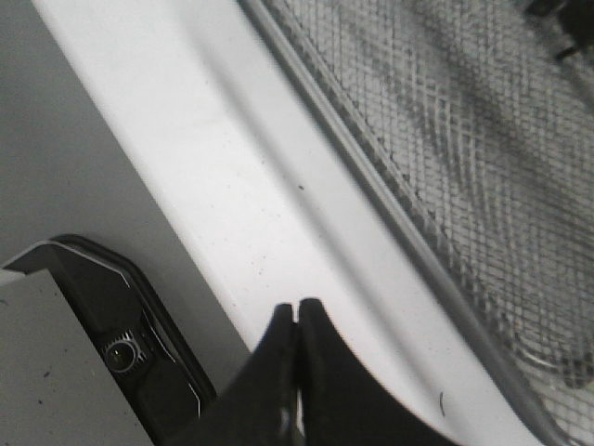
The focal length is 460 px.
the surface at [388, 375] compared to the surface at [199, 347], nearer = The surface at [388, 375]
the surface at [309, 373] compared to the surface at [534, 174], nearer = The surface at [309, 373]
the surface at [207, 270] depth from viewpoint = 22 cm
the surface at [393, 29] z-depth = 23 cm
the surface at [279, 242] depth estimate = 22 cm
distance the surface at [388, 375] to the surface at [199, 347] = 77 cm
